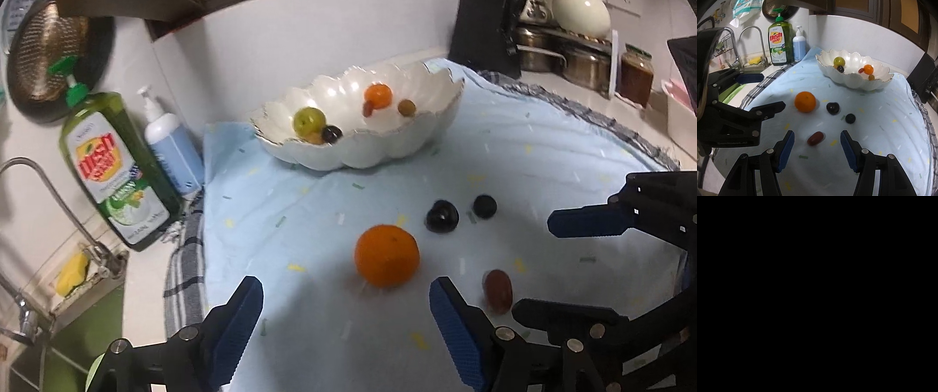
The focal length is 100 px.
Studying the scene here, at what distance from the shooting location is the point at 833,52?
39.7 cm

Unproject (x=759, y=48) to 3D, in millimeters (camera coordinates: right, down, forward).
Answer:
(-381, -334, 502)

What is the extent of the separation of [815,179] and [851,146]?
0.084 meters

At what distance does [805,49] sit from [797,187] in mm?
535

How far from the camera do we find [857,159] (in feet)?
0.208

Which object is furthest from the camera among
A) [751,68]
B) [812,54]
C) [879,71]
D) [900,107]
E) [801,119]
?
[751,68]

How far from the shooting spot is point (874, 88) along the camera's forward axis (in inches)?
9.07

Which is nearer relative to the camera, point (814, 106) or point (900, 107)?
point (814, 106)

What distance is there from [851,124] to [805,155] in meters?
0.110

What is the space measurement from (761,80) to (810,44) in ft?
1.227

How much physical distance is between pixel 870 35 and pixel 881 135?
0.430m

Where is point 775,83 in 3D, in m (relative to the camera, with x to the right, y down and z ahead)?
(-0.132, -0.047, 0.291)

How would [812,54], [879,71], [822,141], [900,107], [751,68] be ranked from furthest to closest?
[751,68] → [812,54] → [879,71] → [900,107] → [822,141]

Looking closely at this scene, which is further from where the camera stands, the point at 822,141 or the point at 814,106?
the point at 814,106

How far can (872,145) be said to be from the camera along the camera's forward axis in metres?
0.144

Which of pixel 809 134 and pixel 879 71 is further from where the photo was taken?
pixel 879 71

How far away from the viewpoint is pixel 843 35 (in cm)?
37.8

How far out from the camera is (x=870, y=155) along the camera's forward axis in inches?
2.46

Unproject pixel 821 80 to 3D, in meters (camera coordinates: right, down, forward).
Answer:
(0.012, -0.055, 0.307)

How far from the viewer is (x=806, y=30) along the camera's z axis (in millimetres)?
397

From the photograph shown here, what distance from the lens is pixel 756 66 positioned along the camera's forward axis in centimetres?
48.8

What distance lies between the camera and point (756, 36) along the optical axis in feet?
1.459

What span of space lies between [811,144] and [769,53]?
0.585m
